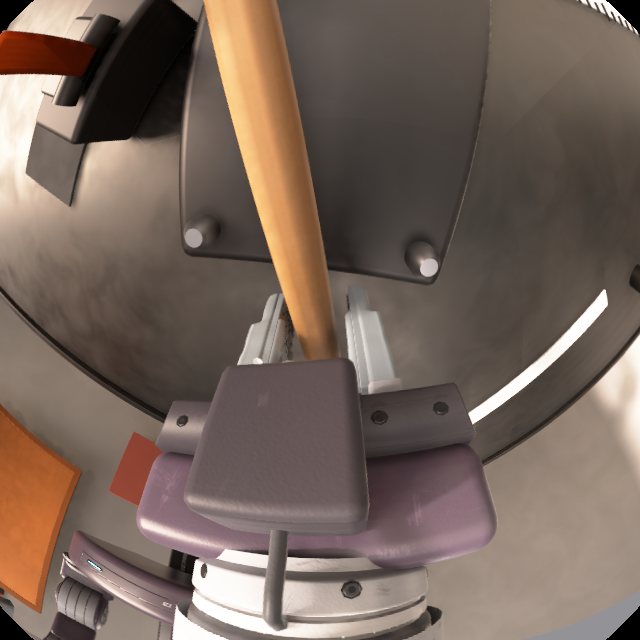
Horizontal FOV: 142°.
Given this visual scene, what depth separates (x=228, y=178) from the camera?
0.367 feet

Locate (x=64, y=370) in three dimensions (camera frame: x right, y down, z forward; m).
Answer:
(-1.480, 0.293, 0.955)

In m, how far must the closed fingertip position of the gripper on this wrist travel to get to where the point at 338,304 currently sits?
0.05

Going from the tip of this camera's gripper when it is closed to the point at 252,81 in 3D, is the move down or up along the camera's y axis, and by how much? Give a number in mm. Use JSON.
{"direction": "up", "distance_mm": 58}

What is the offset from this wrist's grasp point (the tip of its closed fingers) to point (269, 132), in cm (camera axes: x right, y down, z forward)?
(-1.4, -4.7, -9.8)

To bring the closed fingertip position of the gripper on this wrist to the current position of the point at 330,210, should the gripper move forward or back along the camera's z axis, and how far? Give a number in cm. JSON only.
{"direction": "back", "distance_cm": 3.5}

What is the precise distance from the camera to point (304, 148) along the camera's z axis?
0.07 m

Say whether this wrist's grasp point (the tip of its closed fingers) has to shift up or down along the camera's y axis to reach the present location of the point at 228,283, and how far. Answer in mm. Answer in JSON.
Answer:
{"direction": "up", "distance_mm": 21}

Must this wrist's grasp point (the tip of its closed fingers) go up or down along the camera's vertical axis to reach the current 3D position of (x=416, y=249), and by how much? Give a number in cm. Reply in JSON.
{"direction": "up", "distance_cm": 3.0}

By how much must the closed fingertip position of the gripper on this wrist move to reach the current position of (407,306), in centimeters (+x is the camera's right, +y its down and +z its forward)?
(7.1, -0.4, 4.3)

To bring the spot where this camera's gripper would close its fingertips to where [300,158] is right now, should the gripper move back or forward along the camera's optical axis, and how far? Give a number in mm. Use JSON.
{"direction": "back", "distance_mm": 89}

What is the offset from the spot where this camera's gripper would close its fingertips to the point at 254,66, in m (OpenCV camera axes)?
(-0.017, -0.062, -0.114)

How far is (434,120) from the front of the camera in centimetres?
9.2

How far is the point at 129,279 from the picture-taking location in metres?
0.19

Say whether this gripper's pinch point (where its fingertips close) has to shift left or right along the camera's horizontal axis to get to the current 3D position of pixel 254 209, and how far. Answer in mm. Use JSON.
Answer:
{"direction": "left", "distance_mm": 33}

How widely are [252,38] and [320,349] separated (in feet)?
0.43

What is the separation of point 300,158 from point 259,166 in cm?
1.3

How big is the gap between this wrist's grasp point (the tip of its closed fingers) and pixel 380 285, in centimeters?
6.0

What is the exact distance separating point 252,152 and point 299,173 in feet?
0.05

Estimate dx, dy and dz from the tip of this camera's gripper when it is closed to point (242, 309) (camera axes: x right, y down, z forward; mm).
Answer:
(-63, -2, 47)
